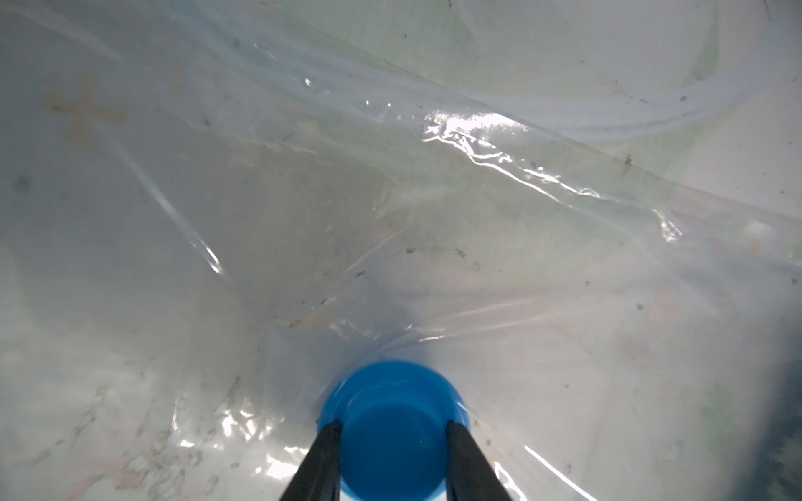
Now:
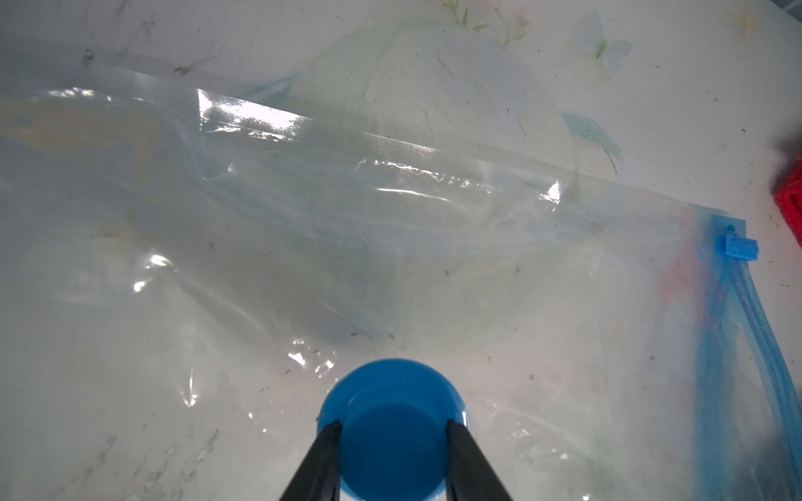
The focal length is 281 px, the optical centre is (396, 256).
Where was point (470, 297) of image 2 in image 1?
[565, 201]
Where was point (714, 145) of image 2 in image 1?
out of view
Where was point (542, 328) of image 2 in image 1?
[657, 243]
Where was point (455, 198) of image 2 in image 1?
[547, 54]
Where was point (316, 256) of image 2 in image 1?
[353, 142]
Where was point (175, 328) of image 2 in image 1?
[167, 244]
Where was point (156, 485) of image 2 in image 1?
[167, 445]
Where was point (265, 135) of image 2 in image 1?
out of view
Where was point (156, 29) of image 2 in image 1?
out of view
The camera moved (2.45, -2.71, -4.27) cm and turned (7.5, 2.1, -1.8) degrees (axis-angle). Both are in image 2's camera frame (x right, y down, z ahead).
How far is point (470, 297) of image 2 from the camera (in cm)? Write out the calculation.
In image 1: (565, 201)
Lens distortion: small
With the camera's turn undone = (565, 201) rotated by (-7.5, -2.1, 1.8) degrees = (550, 244)
Shift in x = 550 - 470 = 80 px
Pixels from centre = 550 - 396 = 154 px
Depth = (focal length * move right - pixels from centre * move ahead) / shift = (281 * 2.45 - 154 * (-4.27)) / 80 = (688.45 - (-657.58)) / 80 = 1346.03 / 80 = 16.8 cm
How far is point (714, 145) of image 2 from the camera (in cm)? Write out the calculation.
In image 1: out of view, so can't triangulate
Depth by eye: about 21.2 cm
